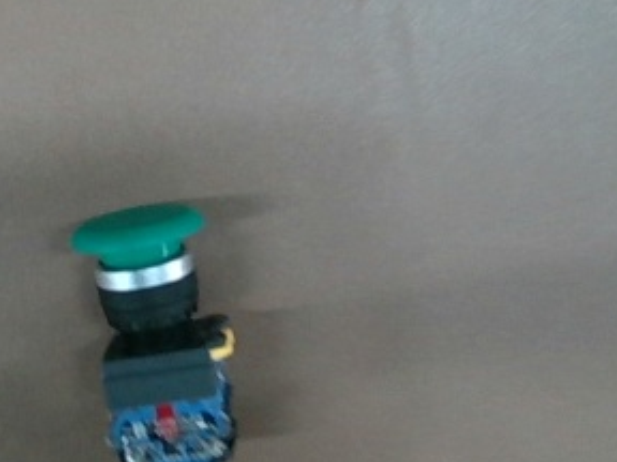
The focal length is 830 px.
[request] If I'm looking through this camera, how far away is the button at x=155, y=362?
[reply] 228mm from the camera.
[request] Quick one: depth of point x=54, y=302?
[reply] The depth is 254mm.
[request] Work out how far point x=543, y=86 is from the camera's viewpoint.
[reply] Roughly 252mm.
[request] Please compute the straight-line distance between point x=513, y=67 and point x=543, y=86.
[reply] Around 11mm.
